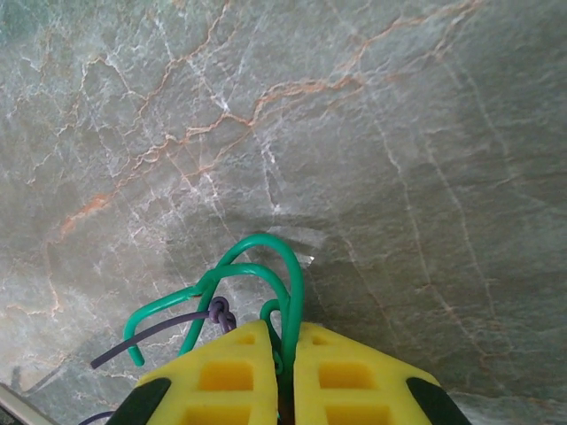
**Question:** Pixel x=337, y=315 — depth, in m? Answer in JSON.
**Answer:** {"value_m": 0.095}

**Question:** Out of pixel x=416, y=197 and pixel x=109, y=281, which one is the farther away? Answer in JSON.
**Answer:** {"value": "pixel x=109, y=281"}

**Question:** Please determine whether pixel x=148, y=122 is closer to the camera than pixel x=441, y=100. Answer in JSON.
**Answer:** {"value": false}

**Question:** Is pixel x=276, y=206 nearer to the camera than pixel x=51, y=397, or the other way round? Answer in JSON.
**Answer:** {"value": "pixel x=276, y=206"}

